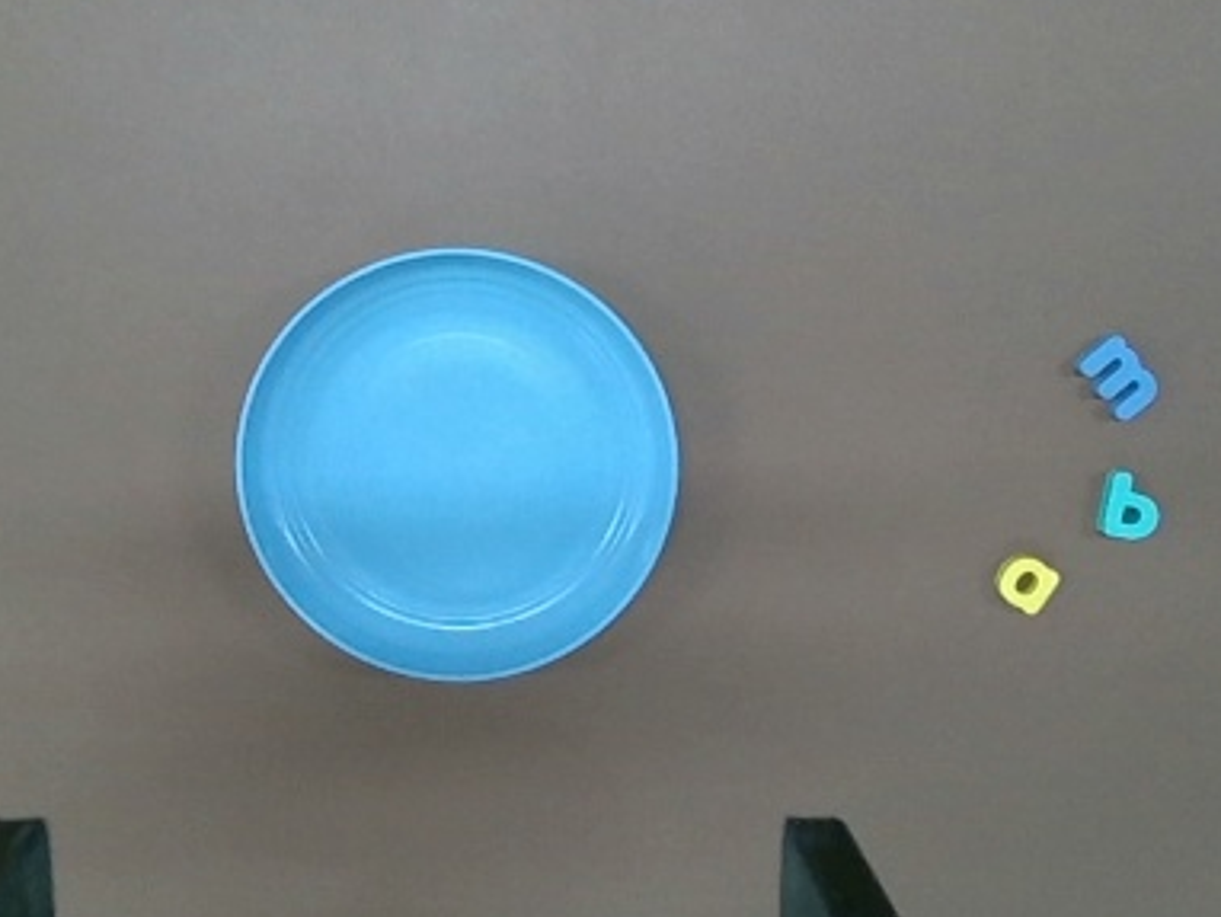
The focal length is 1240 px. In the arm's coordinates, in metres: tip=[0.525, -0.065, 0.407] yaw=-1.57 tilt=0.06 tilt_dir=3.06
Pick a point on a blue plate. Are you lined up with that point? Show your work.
Blue plate: pixel (458, 458)
Spot straight below the gripper: (481, 378)
Error right in the picture: about -0.011 m
Error up in the picture: about -0.037 m
Picture right, in the arm's axes = (cos(yaw), sin(yaw)) = (cos(-1.57), sin(-1.57)) = (0.001, -1.000)
Picture up, in the arm's axes = (-sin(yaw), cos(yaw)) = (1.000, 0.001)
Move = error right * picture right + error up * picture up = -0.011 * (0.001, -1.000) + (-0.037) * (1.000, 0.001) = (-0.037, 0.011) m
Goal = tip + move = (0.525, -0.065) + (-0.037, 0.011) = (0.488, -0.054) m
Distance to move = sqrt((-0.037)^2 + 0.011^2) = 0.039 m
Lined up (within 0.02 m)? 0.039 >= 0.02, so no
